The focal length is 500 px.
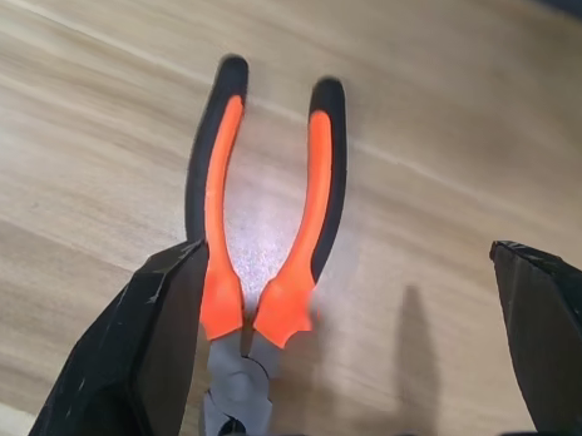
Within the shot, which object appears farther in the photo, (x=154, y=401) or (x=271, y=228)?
(x=271, y=228)

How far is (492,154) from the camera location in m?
0.20

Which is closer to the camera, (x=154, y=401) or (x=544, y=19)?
(x=154, y=401)

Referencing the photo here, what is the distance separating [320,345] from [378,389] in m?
0.03

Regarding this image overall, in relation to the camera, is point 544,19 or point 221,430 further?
point 544,19

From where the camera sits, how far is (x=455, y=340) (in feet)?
0.59

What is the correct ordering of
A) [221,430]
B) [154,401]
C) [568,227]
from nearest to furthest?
1. [154,401]
2. [221,430]
3. [568,227]

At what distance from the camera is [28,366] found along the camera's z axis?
0.550 ft

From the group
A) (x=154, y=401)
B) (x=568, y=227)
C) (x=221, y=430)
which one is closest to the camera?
(x=154, y=401)

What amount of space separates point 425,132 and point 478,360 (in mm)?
90

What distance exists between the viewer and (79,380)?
0.255ft

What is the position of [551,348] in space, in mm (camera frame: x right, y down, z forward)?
(50, 25, 92)

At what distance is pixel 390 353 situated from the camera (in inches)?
6.97

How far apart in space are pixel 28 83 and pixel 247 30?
0.09m

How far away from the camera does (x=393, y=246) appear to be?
185 millimetres

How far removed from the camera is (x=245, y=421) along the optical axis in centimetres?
15.8

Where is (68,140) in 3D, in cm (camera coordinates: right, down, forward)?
(-8.1, -2.8, 18.5)

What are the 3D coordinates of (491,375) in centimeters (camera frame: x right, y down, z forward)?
(7.4, 5.8, 17.8)

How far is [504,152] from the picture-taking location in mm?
196

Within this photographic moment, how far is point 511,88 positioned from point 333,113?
0.258 feet

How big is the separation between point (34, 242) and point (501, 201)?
17.4 centimetres

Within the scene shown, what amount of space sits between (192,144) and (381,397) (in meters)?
0.12

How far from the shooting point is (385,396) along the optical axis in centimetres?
17.4
